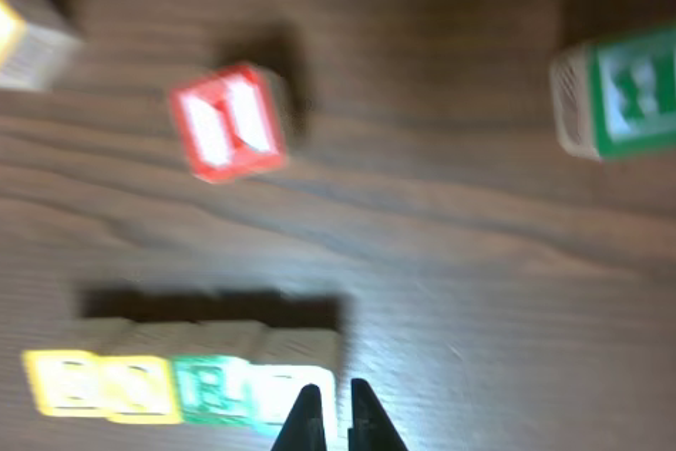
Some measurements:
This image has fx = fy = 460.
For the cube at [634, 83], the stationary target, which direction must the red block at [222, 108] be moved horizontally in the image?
Right.
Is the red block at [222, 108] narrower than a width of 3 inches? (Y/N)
Y.
